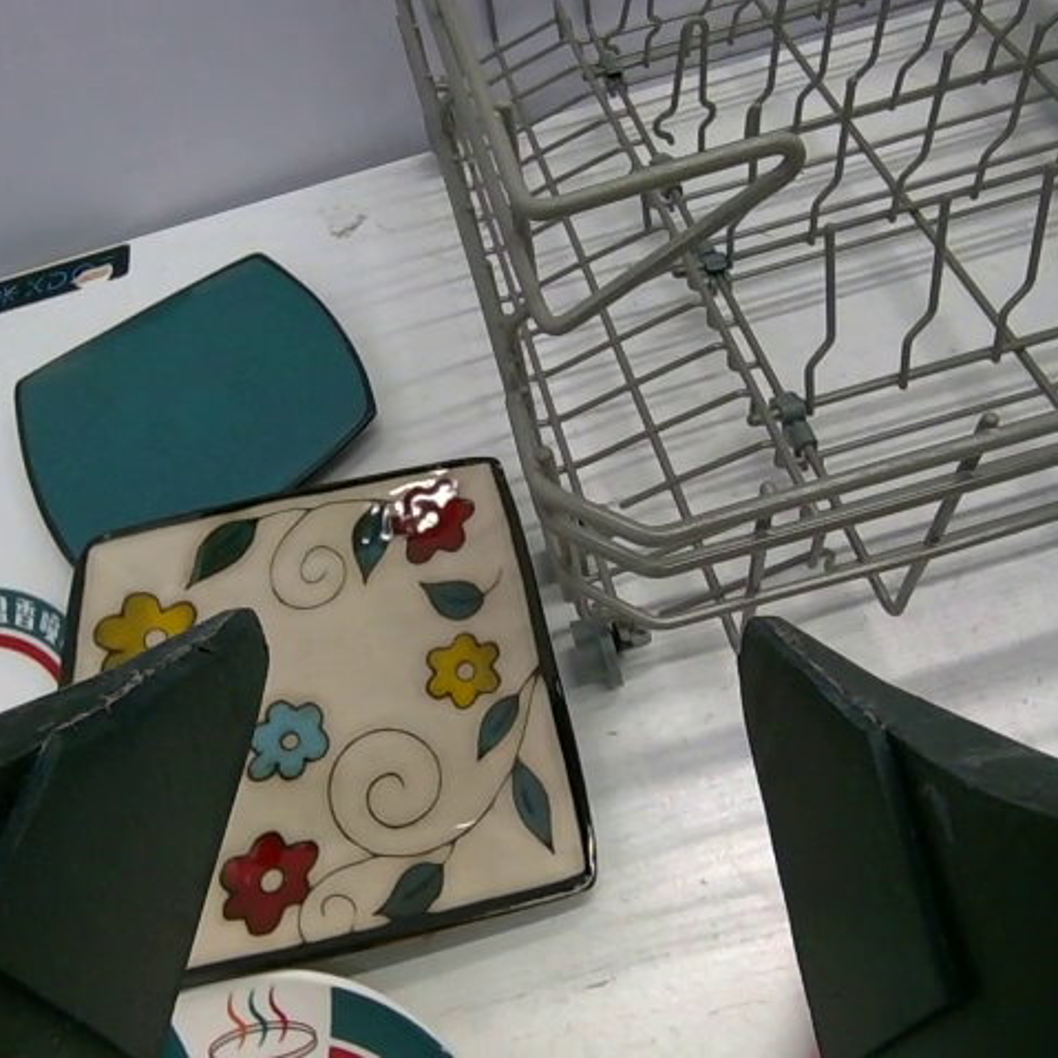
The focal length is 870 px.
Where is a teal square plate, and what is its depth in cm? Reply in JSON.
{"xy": [219, 396], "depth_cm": 47.6}
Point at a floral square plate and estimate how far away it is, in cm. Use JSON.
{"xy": [409, 802], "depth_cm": 34.7}
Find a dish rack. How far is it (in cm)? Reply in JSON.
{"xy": [858, 297], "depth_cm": 45.9}
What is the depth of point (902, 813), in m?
0.084
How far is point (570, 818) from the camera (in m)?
0.333
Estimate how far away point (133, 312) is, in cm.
55.8
